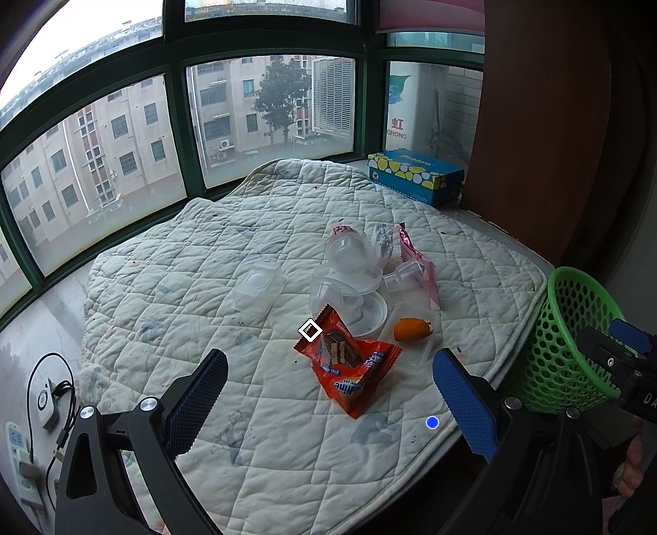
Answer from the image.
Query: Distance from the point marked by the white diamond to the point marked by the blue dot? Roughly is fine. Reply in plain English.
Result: About 7 inches.
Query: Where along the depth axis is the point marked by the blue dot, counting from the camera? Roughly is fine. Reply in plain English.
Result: The point marked by the blue dot sits about 9 inches away.
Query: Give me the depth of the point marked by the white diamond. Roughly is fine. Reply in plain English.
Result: 11 inches or so.
